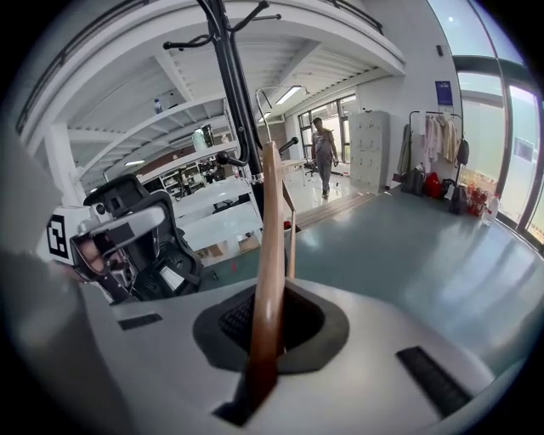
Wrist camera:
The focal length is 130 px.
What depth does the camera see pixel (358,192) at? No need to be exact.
The distance between the lens and pixel (358,192) is 264 centimeters.
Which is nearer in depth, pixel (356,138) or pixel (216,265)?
Comparing how far pixel (356,138) and pixel (216,265) are from the camera, the nearer is pixel (216,265).
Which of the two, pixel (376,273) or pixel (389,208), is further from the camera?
Comparing pixel (389,208) and pixel (376,273), the more distant object is pixel (389,208).
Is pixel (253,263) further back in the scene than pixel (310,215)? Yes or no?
no
